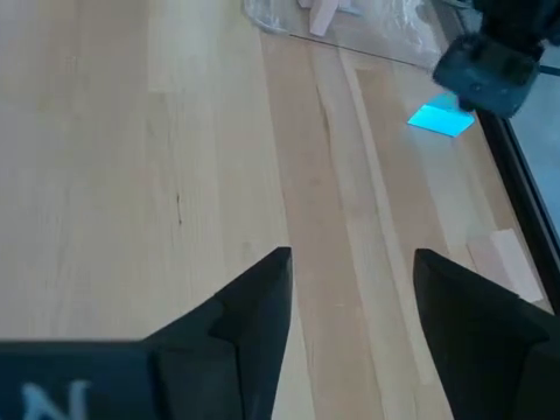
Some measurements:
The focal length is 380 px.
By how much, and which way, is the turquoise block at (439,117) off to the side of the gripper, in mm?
Right by 107 millimetres.
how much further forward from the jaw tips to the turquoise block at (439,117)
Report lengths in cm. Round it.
27 centimetres.
